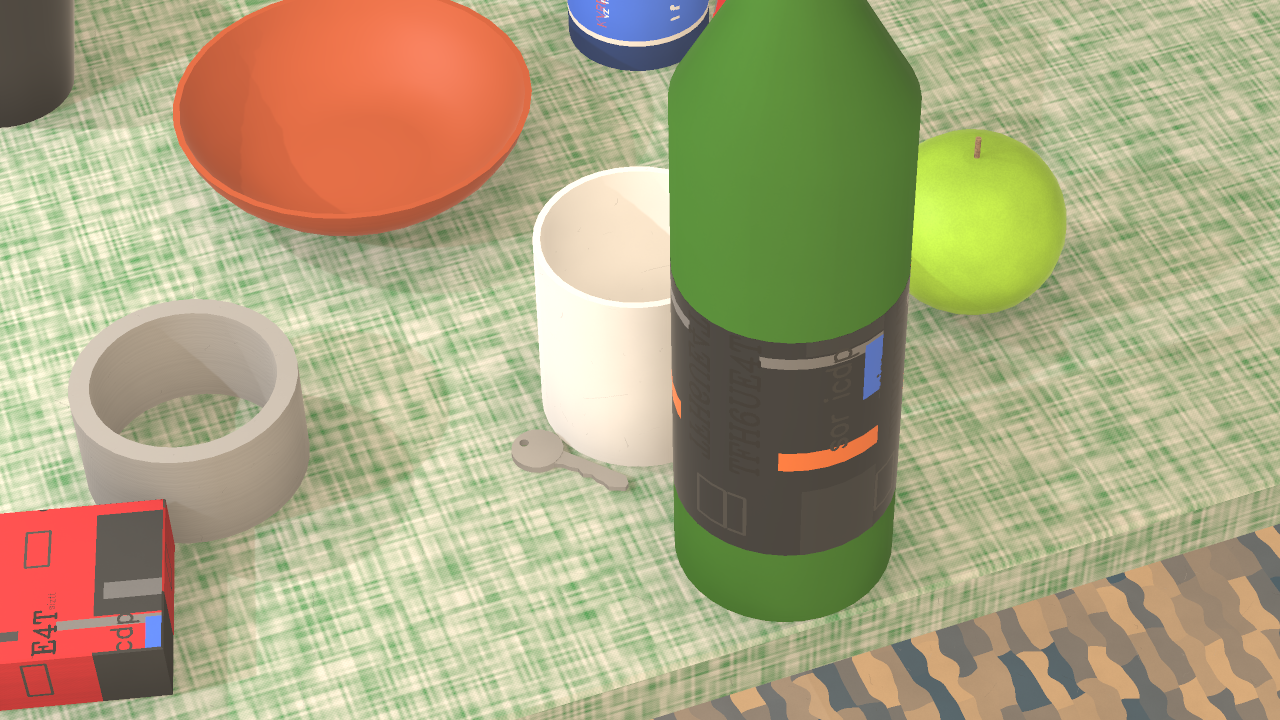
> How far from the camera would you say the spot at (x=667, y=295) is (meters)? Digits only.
1.23
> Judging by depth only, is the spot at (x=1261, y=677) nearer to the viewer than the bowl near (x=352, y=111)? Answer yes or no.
No
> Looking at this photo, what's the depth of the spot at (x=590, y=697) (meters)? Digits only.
1.11
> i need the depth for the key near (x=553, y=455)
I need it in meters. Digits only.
1.19
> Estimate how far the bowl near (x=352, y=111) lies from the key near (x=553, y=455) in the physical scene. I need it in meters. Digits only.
0.24
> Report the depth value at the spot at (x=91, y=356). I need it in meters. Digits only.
1.18
